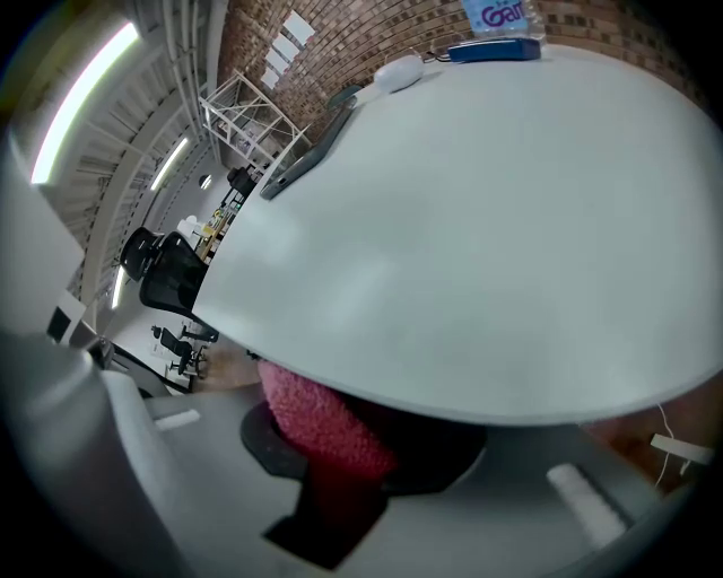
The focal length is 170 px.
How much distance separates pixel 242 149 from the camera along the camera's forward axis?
2099mm

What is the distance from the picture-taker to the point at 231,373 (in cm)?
177.9

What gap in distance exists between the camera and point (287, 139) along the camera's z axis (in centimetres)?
229.0
